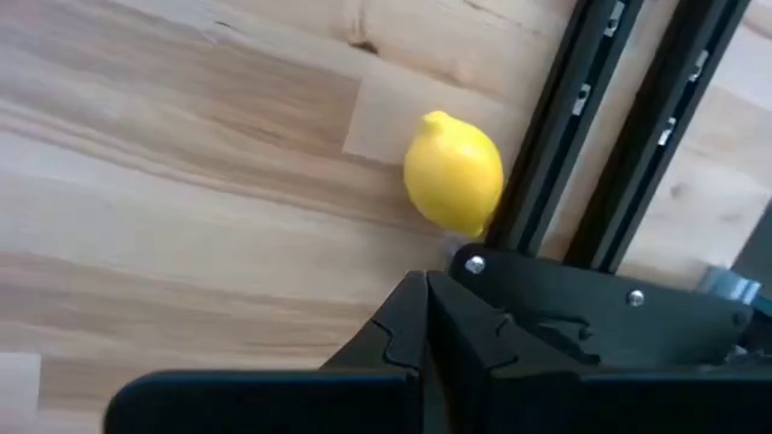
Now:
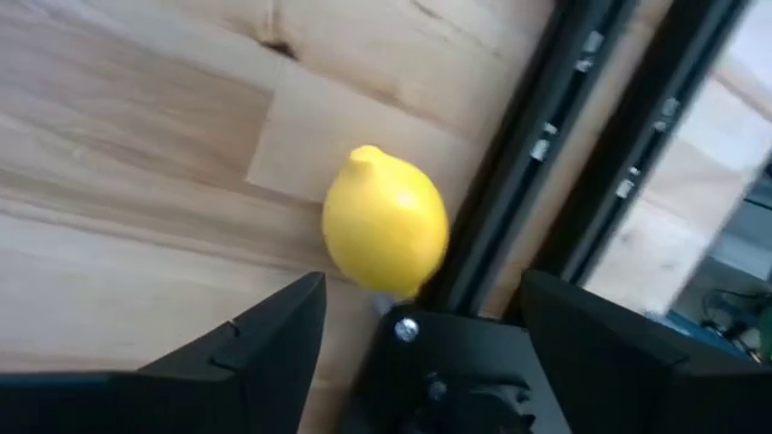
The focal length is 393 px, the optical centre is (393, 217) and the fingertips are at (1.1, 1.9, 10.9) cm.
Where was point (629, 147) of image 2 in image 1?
[664, 99]
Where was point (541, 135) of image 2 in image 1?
[578, 95]
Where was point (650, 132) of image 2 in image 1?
[684, 83]
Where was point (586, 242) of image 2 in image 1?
[632, 191]
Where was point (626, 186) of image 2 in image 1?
[666, 135]
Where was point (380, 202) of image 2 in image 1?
[449, 150]
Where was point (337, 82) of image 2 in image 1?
[408, 68]
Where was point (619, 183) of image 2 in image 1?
[660, 134]
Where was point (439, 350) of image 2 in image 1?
[505, 285]
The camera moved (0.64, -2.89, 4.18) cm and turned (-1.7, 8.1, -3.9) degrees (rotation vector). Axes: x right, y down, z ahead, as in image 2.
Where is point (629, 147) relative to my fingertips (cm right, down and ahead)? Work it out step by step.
Match in image 1: (664, 99)
Lens distortion: small
Without the rotation = (664, 99) rotated by (1.7, -8.1, 3.9) degrees = (598, 112)
Parallax in y = 112 − 147 = -35 px
Pixels from centre = 112 − 217 = -105 px
Depth = (focal length × move down − pixels from centre × move ahead) / parallax = (393 × (-2.89) − (-105) × 4.18) / (-35) = (-1135.77 − (-438.9)) / (-35) = -696.87 / (-35) = 19.9 cm
Right of the camera = (x − centre x) × depth / focal length = (629 − 393) × 19.9 / 393 = 12.0 cm
Down from the camera = (y − centre y) × depth / focal length = (147 − 217) × 19.9 / 393 = -3.5 cm
Offset = (right, down, depth) − fingertips = (12.0, -3.5, 19.9) − (1.1, 1.9, 10.9) = (10.9, -5.4, 9.0) cm
Is that point where the fingertips would close? no
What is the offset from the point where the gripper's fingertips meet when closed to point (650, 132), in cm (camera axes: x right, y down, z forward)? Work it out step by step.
Match in image 1: (684, 83)
Lens distortion: small
Without the rotation = (684, 83) rotated by (1.7, -8.1, 3.9) degrees = (616, 99)
Parallax in x = 616 − 650 = -34 px
Pixels from centre = 616 − 393 = 223 px
Depth = (focal length × move right − pixels from centre × move ahead) / parallax = (393 × 0.64 − 223 × 4.18) / (-34) = (251.52 − 932.14) / (-34) = -680.62 / (-34) = 20.0 cm
Right of the camera = (x − centre x) × depth / focal length = (650 − 393) × 20.0 / 393 = 13.1 cm
Down from the camera = (y − centre y) × depth / focal length = (132 − 217) × 20.0 / 393 = -4.3 cm
Offset = (right, down, depth) − fingertips = (13.1, -4.3, 20.0) − (1.1, 1.9, 10.9) = (12.0, -6.2, 9.1) cm
Is that point where the fingertips would close? no
